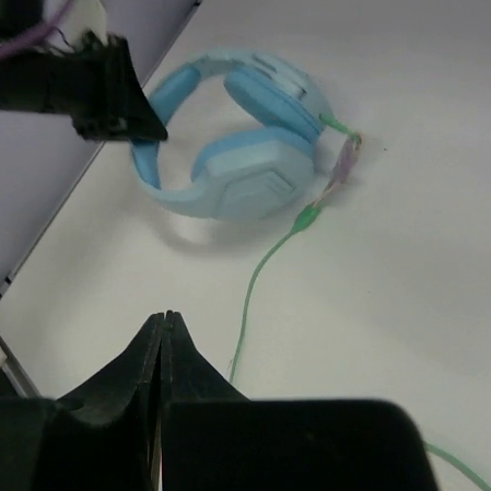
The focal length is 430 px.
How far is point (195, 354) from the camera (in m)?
0.104
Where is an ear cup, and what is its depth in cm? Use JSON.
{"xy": [253, 90], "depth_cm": 42.6}
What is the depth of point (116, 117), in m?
0.428
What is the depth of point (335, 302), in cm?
39.9
